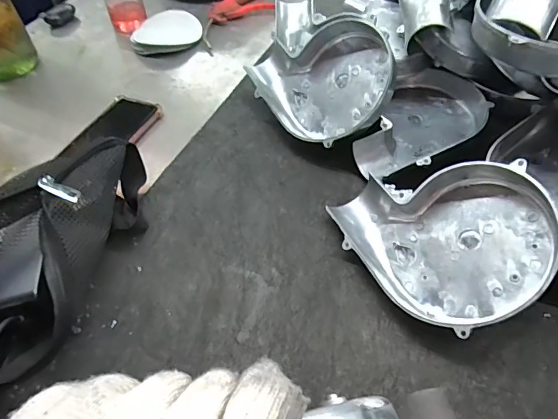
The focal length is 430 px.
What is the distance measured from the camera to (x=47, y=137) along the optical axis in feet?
2.060

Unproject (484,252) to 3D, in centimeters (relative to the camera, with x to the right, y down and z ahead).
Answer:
(18.1, 3.8, 37.3)

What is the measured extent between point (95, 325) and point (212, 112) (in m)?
0.331

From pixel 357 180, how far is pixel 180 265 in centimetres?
22.3

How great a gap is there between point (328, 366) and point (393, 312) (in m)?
0.079

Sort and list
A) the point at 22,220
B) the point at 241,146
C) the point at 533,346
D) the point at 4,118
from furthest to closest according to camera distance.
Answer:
the point at 4,118 > the point at 241,146 > the point at 22,220 > the point at 533,346

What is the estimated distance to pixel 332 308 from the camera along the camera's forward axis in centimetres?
40.0

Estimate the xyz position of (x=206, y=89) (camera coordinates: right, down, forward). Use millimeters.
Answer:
(-108, -180, 638)

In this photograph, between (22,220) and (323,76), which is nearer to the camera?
(22,220)

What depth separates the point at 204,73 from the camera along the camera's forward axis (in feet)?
2.176

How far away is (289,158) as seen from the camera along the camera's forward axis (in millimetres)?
527

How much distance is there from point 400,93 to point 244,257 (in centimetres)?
31.1

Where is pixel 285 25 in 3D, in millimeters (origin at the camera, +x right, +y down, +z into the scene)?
(10, -257, 593)

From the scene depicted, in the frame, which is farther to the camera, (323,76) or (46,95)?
(46,95)

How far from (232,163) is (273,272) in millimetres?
167

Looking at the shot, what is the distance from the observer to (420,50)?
0.537 metres

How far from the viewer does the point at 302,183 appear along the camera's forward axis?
0.500 m

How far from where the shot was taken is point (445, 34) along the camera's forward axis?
526mm

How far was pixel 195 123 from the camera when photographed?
60.0 cm

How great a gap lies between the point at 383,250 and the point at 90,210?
0.292 metres

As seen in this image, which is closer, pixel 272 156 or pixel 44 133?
pixel 272 156

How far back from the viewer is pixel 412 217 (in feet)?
1.384

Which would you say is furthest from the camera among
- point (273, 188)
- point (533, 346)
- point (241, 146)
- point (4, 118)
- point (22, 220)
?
point (4, 118)
